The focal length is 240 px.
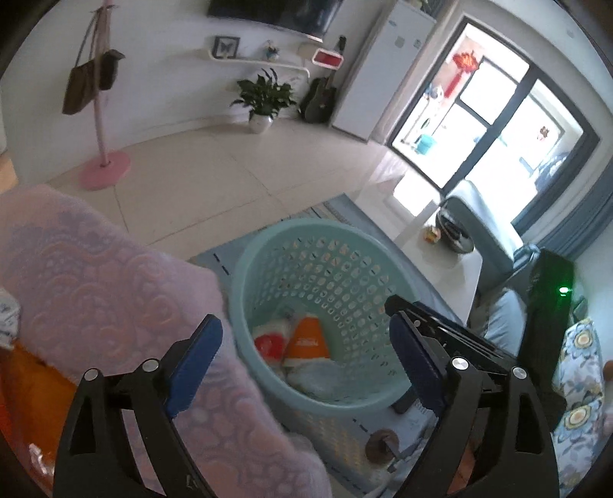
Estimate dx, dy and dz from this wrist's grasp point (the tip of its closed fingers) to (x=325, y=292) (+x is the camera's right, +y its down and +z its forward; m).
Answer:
(0.038, 0.039, 0.311)

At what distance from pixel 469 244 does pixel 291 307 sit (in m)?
1.025

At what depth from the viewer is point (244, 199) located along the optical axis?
1.214 metres

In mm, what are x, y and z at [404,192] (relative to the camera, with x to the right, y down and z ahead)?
(499, -315, 1101)

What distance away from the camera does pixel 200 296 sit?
0.456ft

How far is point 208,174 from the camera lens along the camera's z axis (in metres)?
1.226

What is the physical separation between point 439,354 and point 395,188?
45.18 inches

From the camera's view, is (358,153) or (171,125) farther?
(358,153)

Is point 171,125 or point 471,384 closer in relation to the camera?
point 471,384

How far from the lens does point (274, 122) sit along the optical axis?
74.81 inches

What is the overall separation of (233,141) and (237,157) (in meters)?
0.217

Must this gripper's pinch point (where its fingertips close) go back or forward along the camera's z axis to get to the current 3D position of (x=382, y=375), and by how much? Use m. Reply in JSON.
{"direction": "forward", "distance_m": 0.158}

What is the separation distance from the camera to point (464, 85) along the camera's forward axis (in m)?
2.313

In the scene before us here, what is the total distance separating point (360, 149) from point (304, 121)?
25.25 inches

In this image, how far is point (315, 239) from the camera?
34.7 centimetres

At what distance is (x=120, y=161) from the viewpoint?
101.9cm

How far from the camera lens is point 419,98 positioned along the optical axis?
210.2cm

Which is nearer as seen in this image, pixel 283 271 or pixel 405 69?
pixel 283 271

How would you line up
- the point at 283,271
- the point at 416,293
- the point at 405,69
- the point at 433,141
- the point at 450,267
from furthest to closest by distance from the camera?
the point at 433,141, the point at 405,69, the point at 450,267, the point at 283,271, the point at 416,293

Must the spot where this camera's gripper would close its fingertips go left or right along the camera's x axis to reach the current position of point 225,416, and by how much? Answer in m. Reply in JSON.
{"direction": "left", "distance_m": 0.040}

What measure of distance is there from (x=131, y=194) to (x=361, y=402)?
1303 mm

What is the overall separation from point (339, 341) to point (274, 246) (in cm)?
23.7

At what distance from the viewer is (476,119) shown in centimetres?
242.4

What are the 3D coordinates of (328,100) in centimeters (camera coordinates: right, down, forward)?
(23.4, -157.9, 205.0)

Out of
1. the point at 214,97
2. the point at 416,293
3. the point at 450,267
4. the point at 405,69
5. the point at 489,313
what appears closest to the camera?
the point at 416,293

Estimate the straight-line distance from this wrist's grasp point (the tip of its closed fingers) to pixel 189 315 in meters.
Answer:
0.066

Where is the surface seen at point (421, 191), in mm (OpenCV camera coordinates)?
(659, -355, 1202)
